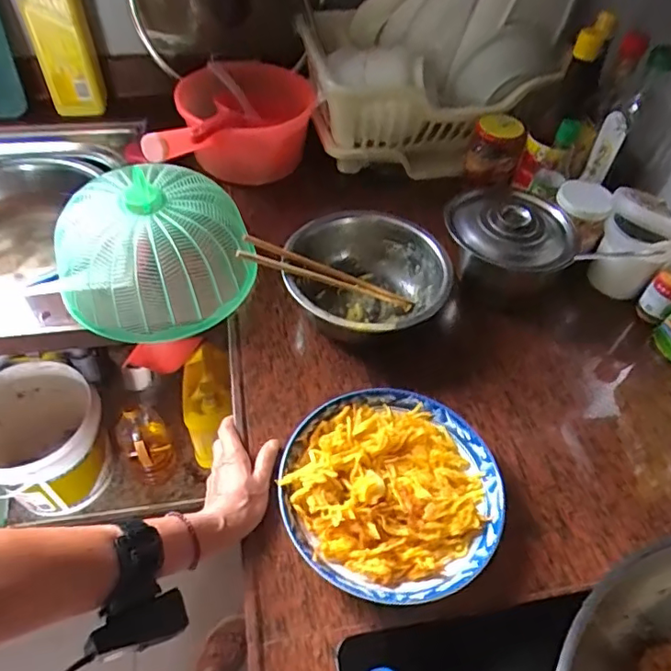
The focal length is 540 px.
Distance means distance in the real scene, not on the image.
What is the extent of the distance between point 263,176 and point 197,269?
0.883 feet

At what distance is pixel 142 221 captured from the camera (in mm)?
640

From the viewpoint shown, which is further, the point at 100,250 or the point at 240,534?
the point at 100,250

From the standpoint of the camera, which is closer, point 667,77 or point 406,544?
point 406,544

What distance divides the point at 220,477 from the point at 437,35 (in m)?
0.715

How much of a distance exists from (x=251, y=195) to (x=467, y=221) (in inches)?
15.02

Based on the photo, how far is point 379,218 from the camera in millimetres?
714

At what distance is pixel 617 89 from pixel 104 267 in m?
0.724

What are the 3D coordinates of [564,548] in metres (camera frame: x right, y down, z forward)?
(0.223, 0.207, 0.527)

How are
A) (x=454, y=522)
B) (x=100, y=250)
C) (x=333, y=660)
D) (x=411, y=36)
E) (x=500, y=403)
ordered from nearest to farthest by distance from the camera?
(x=333, y=660) → (x=454, y=522) → (x=500, y=403) → (x=100, y=250) → (x=411, y=36)

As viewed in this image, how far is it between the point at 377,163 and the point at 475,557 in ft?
2.072

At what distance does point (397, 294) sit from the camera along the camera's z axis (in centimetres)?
71.6

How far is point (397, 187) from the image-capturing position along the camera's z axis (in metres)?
0.927

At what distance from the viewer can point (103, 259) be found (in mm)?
720

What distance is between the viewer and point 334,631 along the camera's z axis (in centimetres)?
47.2

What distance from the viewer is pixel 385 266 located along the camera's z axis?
73.4cm

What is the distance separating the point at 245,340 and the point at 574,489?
0.409 m

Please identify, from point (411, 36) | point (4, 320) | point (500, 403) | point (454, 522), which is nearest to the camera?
point (454, 522)

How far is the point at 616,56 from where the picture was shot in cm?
72.3

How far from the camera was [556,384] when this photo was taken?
25.76 inches

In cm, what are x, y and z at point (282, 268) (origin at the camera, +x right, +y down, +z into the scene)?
(-6.3, -7.9, 64.2)

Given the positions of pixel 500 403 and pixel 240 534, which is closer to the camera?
pixel 240 534

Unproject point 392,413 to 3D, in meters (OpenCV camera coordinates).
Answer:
(0.060, 0.083, 0.580)
